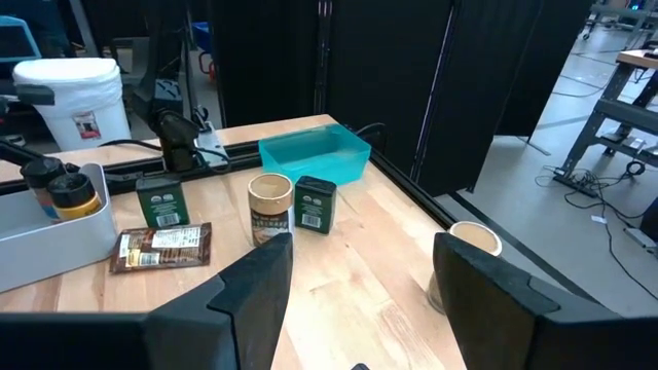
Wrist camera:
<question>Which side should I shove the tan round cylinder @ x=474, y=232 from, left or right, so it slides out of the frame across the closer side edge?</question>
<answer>Left.</answer>
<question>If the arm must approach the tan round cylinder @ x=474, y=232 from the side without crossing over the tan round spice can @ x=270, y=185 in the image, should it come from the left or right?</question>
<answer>Right.</answer>
